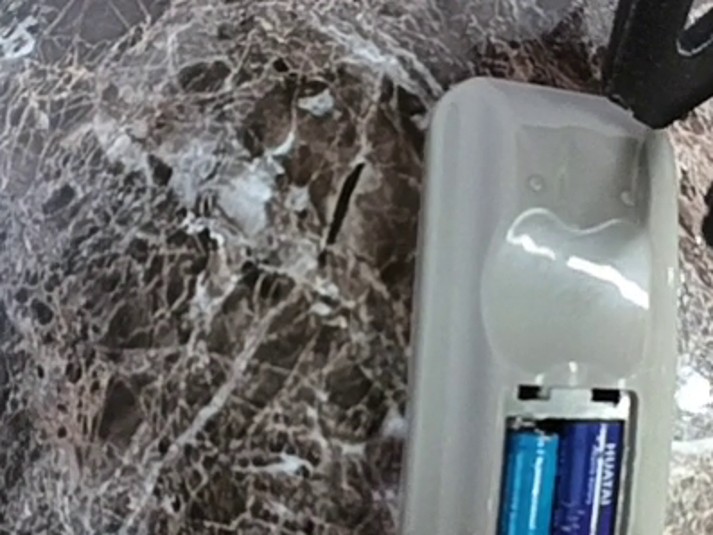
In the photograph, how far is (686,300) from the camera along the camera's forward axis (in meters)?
0.12

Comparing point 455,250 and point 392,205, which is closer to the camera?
point 455,250

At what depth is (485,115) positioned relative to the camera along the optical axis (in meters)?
0.10

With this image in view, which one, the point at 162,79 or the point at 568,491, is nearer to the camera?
the point at 568,491

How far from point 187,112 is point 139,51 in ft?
0.06

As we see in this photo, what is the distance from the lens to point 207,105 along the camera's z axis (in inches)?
4.76

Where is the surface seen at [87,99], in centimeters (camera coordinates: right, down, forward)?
(-5.8, -3.6, 12.0)

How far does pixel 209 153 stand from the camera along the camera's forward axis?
0.391 ft

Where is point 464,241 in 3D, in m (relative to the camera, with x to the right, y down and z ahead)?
(0.017, -0.004, 0.098)

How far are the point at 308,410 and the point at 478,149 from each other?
0.06 meters

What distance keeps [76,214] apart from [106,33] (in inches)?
1.64

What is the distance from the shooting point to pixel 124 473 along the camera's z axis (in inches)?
4.27

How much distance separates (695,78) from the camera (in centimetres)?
9.1

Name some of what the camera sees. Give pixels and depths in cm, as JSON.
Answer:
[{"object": "remote control", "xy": [541, 383], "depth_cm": 9.3}, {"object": "marble tabletop", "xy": [103, 293], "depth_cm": 11.4}]

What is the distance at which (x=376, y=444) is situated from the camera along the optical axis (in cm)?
11.1

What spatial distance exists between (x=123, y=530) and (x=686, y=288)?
12.6cm

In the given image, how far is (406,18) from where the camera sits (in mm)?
126

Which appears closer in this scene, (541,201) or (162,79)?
(541,201)
